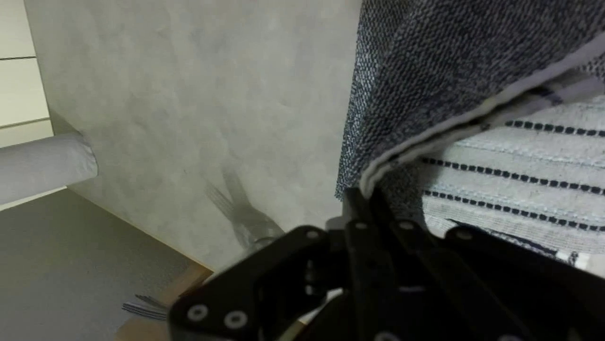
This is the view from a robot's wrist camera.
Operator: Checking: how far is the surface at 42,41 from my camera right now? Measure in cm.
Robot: 60.4
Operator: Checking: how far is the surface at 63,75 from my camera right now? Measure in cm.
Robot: 60.3
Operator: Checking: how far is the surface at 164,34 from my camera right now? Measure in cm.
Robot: 43.8
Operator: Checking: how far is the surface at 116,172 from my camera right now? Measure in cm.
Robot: 60.8
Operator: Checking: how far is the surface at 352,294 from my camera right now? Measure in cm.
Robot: 8.9
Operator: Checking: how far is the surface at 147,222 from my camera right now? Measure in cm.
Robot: 60.5
